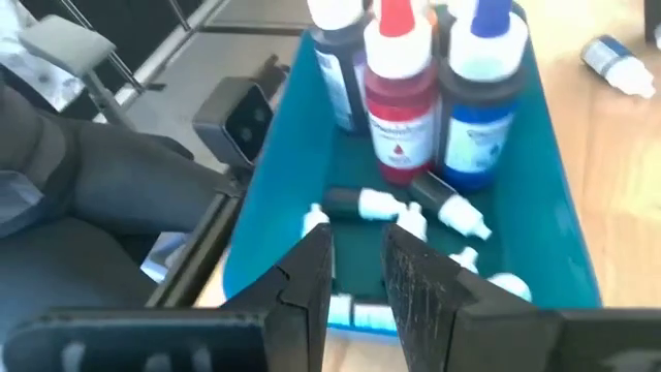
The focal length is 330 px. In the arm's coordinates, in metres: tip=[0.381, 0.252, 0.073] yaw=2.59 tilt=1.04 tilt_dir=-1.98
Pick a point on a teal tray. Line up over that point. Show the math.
Teal tray: at (563, 244)
Spot straight below the gripper: (383, 302)
Gap right in the image ≈ 0.070 m
Gap up in the image ≈ 0.004 m
Image right, in the arm's axes = (cos(yaw), sin(yaw)) = (cos(2.59), sin(2.59)) = (-0.852, 0.524)
Image up, in the arm's axes = (-sin(yaw), cos(yaw)) = (-0.524, -0.852)
Move = gap right * image right + gap up * image up = 0.070 * (-0.852, 0.524) + 0.004 * (-0.524, -0.852) = (-0.062, 0.033) m
Target = tip + move = (0.381, 0.252) + (-0.062, 0.033) = (0.319, 0.285) m
Length of the move = sqrt((-0.062)^2 + 0.033^2) = 0.070 m
Lined up to begin with (within 0.02 m)? 0.070 >= 0.02, so no
